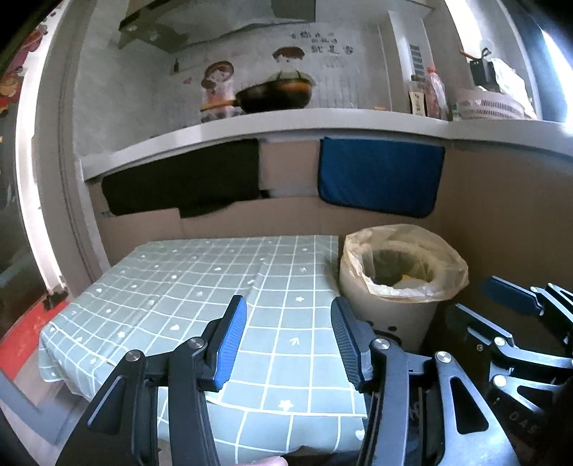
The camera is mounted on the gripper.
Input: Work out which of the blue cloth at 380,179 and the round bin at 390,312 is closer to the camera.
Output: Of the blue cloth at 380,179 and the round bin at 390,312, the camera is closer to the round bin.
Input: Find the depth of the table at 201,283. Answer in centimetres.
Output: The table at 201,283 is at a depth of 42.1 centimetres.
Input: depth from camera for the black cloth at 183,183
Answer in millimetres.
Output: The estimated depth of the black cloth at 183,183 from the camera is 599 millimetres.
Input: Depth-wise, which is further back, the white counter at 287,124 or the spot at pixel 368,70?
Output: Depth comparison of the white counter at 287,124 and the spot at pixel 368,70: the farther is the spot at pixel 368,70.
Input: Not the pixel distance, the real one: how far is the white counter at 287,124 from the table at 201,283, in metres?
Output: The distance from the white counter at 287,124 to the table at 201,283 is 0.426 metres.
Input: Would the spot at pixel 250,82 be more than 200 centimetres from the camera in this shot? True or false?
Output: false
